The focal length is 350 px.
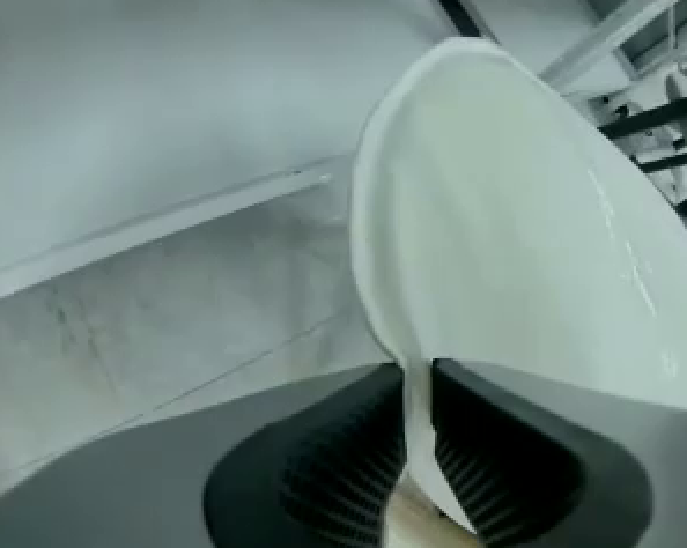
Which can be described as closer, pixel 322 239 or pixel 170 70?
pixel 170 70

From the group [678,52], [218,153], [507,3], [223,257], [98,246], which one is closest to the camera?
[98,246]

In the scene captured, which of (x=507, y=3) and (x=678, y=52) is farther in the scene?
(x=678, y=52)

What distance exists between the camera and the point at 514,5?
65.1 cm

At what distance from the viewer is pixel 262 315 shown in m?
0.514

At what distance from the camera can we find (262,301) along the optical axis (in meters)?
0.517

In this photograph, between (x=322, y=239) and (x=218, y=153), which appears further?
(x=322, y=239)

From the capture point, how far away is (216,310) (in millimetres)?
495

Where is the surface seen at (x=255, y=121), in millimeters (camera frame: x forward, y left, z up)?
(392, 110, 177)

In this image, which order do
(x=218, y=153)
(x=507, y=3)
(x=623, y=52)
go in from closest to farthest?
(x=218, y=153) < (x=507, y=3) < (x=623, y=52)

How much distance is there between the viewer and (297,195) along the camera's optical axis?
54.6 centimetres

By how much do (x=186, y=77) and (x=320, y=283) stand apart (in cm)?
33.8

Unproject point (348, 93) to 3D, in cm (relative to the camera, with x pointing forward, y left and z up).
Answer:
(44.1, 0.0, 24.7)

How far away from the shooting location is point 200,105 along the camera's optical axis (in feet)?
1.221

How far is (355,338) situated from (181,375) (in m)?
0.251

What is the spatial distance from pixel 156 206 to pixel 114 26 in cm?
25.0

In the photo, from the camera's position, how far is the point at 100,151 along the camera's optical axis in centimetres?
33.1

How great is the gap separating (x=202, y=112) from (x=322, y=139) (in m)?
0.148

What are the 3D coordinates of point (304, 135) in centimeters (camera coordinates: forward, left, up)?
(41.0, 5.3, 16.8)

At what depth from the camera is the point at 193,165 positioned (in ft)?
1.193

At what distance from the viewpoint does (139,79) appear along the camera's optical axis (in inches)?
13.77

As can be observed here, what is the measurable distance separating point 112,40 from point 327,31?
29.7 centimetres

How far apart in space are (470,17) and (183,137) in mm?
665
